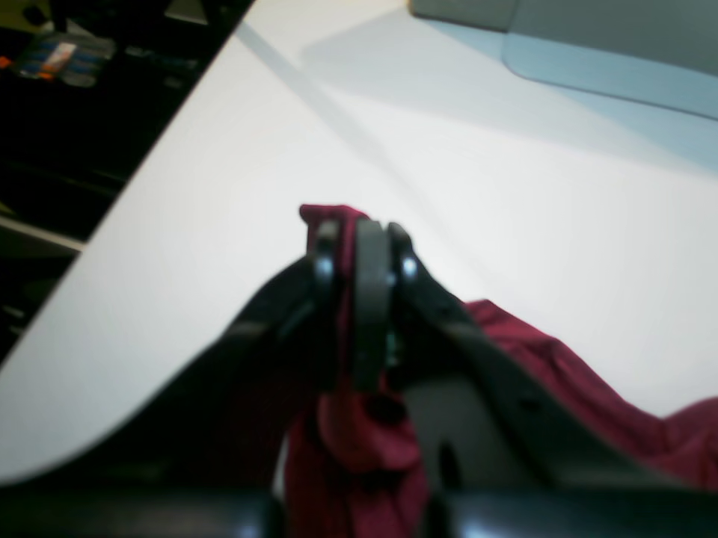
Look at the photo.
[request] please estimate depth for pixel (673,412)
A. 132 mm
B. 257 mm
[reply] B. 257 mm
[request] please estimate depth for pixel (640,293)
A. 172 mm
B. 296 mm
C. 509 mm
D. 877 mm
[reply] B. 296 mm
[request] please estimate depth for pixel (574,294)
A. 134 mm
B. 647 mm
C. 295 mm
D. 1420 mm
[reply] C. 295 mm
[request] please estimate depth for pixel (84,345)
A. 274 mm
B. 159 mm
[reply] A. 274 mm
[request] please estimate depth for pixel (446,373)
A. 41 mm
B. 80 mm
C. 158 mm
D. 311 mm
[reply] B. 80 mm
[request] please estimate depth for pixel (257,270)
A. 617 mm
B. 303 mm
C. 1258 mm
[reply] B. 303 mm
